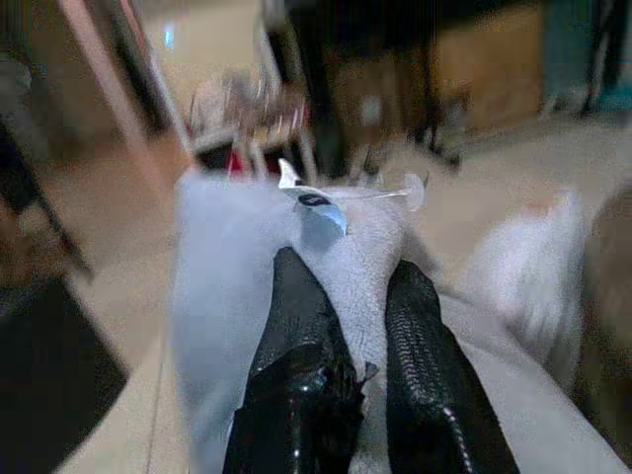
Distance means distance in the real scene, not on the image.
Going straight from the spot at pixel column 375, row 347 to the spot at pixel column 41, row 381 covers 38 inches.
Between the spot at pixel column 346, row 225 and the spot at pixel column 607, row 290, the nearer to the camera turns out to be the spot at pixel column 346, row 225.
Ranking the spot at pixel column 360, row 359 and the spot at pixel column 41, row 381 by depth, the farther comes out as the spot at pixel column 41, row 381.
